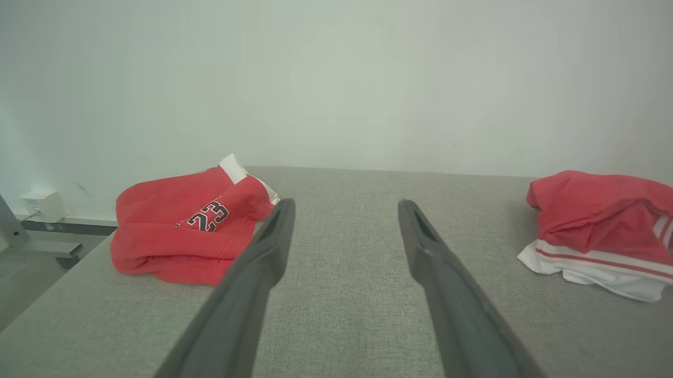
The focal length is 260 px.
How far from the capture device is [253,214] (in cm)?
30.8

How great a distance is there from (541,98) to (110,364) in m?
0.836

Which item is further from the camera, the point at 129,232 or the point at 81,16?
the point at 81,16

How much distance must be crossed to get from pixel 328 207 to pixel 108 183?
0.737m

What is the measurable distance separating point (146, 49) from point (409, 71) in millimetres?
589

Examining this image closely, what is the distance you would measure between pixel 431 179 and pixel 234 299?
1.386ft

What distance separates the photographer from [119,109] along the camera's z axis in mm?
613

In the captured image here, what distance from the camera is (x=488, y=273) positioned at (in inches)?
9.80

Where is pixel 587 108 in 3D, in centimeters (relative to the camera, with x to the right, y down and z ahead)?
(59.6, -19.4, 57.8)

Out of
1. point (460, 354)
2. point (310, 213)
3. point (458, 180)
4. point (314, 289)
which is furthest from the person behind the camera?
point (458, 180)

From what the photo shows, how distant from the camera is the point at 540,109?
0.587 metres

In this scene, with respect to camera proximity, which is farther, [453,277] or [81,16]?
[81,16]

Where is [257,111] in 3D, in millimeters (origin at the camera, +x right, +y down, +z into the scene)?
(-189, -186, 610)

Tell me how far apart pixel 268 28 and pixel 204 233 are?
19.08 inches

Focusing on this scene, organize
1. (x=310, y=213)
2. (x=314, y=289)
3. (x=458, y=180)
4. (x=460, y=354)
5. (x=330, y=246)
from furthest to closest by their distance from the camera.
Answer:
(x=458, y=180), (x=310, y=213), (x=330, y=246), (x=314, y=289), (x=460, y=354)

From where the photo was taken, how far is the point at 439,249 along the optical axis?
0.078 metres

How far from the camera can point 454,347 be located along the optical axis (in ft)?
0.194

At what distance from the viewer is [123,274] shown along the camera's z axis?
25.0cm

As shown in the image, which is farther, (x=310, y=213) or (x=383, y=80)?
(x=383, y=80)

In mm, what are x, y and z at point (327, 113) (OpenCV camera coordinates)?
(-22, -179, 609)

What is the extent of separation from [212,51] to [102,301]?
0.533 meters

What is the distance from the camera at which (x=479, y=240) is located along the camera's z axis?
288 mm

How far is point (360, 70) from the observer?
56.8cm
